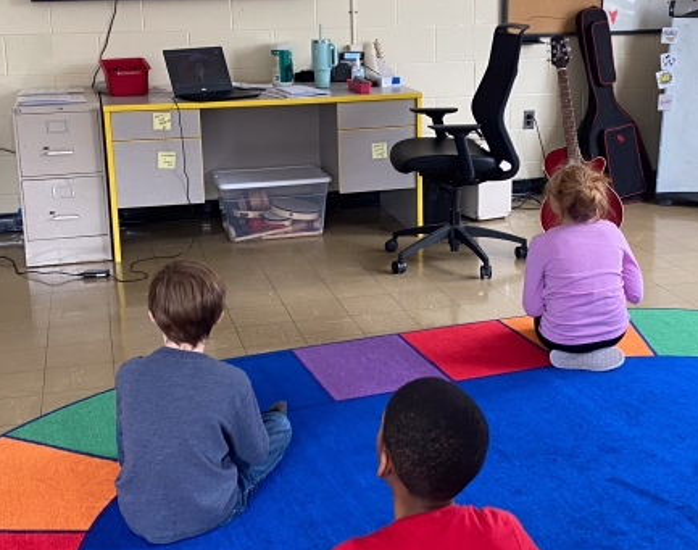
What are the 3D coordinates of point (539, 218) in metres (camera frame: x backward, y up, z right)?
(-6.00, 0.32, 1.07)

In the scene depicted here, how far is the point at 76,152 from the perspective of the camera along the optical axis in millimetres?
5122

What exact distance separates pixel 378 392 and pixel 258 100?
2.17 meters

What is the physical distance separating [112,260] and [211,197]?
0.89 m

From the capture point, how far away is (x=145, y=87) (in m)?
5.49

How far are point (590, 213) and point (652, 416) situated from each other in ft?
2.43

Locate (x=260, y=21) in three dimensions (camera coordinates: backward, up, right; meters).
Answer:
(-5.82, 1.36, -0.47)

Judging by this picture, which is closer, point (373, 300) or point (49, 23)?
point (373, 300)

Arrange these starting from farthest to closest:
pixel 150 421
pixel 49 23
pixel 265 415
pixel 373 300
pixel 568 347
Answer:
pixel 49 23
pixel 373 300
pixel 568 347
pixel 265 415
pixel 150 421

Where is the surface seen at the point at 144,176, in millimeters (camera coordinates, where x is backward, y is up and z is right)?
(-5183, 467, -970)

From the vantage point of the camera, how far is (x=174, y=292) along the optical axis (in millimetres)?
2561

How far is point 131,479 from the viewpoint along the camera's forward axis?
8.50 feet

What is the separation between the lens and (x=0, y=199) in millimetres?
5763

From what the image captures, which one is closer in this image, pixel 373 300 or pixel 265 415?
pixel 265 415

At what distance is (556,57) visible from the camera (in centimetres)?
514

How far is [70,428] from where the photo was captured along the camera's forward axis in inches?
133

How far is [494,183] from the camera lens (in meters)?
5.69

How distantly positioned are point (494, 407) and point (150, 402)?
4.06 ft

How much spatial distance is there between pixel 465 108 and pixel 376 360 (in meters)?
2.81

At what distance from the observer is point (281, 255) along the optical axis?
17.6ft

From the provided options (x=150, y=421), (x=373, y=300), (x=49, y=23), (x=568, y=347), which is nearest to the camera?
(x=150, y=421)

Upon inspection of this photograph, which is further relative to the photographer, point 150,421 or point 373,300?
point 373,300

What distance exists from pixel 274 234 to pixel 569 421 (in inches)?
108
